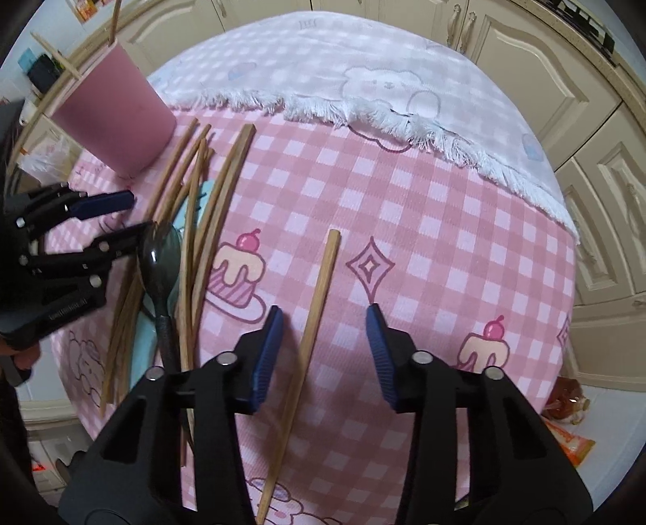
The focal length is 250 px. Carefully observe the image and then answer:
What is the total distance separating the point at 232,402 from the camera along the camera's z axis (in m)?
0.06

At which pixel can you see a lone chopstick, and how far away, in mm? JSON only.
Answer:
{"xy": [318, 291], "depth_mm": 129}

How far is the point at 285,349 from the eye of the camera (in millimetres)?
125

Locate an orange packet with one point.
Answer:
[565, 440]

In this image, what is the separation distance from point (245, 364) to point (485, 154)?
0.18 meters

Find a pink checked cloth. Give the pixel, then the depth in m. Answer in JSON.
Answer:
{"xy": [403, 225], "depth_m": 0.136}

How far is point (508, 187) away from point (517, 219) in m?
0.02

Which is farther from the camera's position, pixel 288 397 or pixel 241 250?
pixel 241 250

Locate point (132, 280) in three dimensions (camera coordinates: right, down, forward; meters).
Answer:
(-0.140, 0.024, 0.140)

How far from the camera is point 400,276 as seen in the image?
0.422 feet

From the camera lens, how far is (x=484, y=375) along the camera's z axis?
62mm

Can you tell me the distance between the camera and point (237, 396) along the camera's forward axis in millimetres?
62

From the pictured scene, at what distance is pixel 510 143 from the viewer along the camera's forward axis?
0.14 meters

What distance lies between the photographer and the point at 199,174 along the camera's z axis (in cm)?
15.6

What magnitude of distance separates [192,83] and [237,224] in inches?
7.56

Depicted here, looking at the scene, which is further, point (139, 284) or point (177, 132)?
point (177, 132)

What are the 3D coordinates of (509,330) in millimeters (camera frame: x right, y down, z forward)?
(109, 49, 112)

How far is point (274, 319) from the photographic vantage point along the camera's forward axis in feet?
0.35

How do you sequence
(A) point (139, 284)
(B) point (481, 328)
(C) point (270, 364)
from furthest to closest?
1. (A) point (139, 284)
2. (B) point (481, 328)
3. (C) point (270, 364)

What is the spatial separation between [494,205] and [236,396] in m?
0.17
